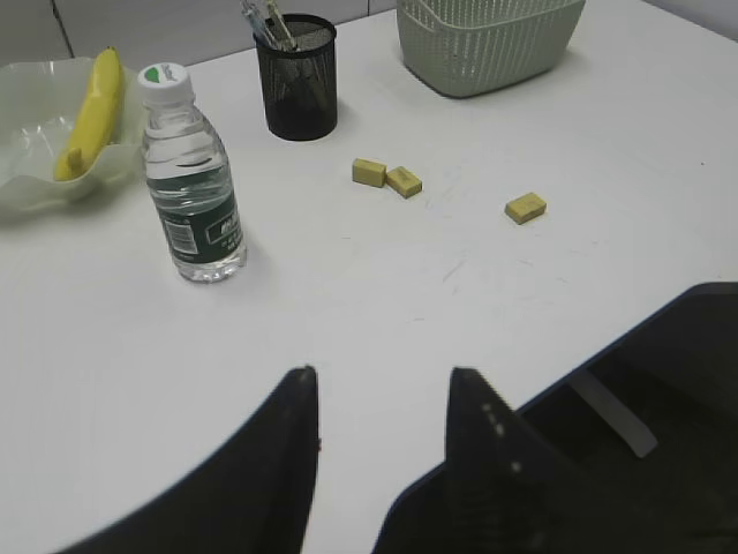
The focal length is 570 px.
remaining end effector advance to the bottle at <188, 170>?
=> 0.28 metres
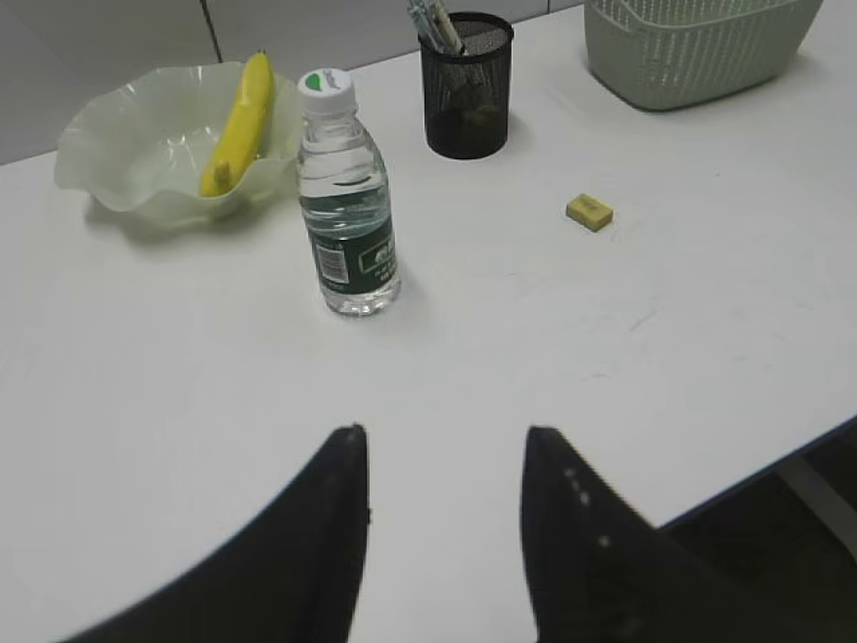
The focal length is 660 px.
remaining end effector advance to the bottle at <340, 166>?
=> 0.29 metres
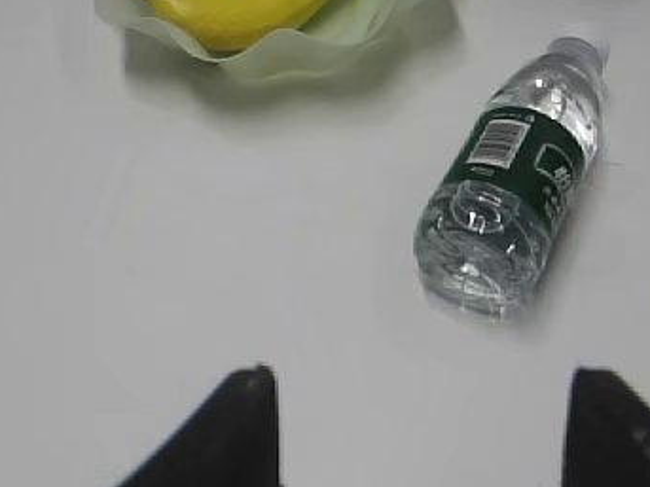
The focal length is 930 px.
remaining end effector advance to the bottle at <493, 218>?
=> 0.26 metres
